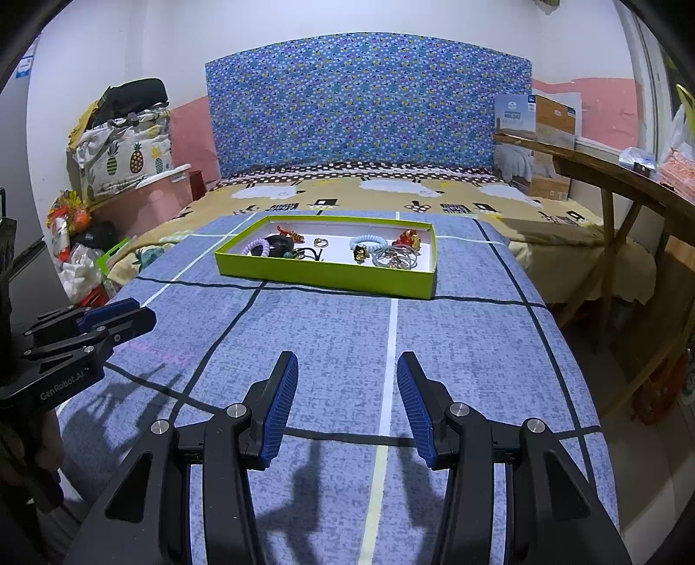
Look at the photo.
Operator: If you measured straight from pixel (308, 172) to pixel (197, 294) with a ruler, what would you get?
Robot: Roughly 116.1 centimeters.
Operator: Is pixel (430, 79) or pixel (468, 399) the nearer one?
Robot: Pixel (468, 399).
Operator: what is distance of pixel (197, 294) to the camera
Robot: Roughly 30.4 centimeters.
